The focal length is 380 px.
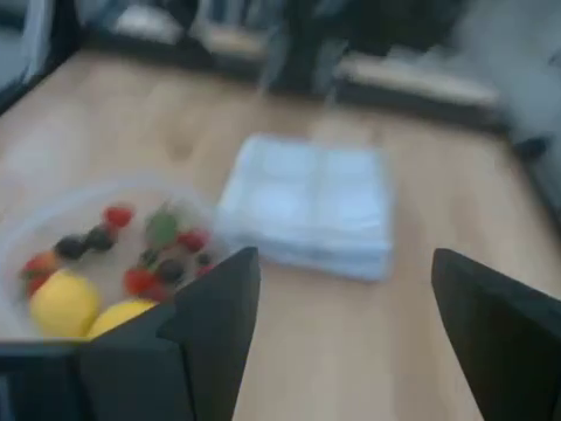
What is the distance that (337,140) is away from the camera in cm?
52.1

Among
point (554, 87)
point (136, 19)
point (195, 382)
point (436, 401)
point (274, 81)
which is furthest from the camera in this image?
point (554, 87)

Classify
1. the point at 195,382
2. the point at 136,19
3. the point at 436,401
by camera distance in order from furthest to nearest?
the point at 136,19 → the point at 436,401 → the point at 195,382

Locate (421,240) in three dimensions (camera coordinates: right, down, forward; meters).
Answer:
(0.158, 0.033, 0.416)

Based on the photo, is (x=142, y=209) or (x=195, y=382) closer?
(x=195, y=382)

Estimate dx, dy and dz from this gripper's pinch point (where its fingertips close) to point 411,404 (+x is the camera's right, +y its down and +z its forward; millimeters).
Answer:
(88, 136, 188)

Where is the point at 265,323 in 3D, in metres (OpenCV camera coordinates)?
(-0.012, 0.097, 0.328)

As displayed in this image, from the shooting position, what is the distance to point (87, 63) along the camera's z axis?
561mm

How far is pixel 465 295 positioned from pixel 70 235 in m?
0.338

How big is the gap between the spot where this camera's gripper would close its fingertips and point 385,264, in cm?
26.8

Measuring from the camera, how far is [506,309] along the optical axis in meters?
0.068

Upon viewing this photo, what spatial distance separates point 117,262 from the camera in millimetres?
349

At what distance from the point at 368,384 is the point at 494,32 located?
11.661 feet

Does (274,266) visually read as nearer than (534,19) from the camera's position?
Yes

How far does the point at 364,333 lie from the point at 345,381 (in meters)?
0.047

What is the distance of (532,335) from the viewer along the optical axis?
0.061 m

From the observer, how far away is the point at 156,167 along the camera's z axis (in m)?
0.437

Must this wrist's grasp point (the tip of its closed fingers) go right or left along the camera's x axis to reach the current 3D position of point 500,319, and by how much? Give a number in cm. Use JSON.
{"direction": "right", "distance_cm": 2.5}

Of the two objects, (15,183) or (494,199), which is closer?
(15,183)

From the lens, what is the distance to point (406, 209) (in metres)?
0.447

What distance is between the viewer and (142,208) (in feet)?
1.296

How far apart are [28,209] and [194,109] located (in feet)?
0.777

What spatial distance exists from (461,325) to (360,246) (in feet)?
0.855

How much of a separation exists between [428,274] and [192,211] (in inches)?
9.95

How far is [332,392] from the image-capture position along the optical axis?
0.971 ft

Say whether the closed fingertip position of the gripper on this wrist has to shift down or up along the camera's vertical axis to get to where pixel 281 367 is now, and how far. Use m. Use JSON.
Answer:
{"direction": "down", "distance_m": 0.107}

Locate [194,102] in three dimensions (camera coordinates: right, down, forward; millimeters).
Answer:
(-118, -150, 533)
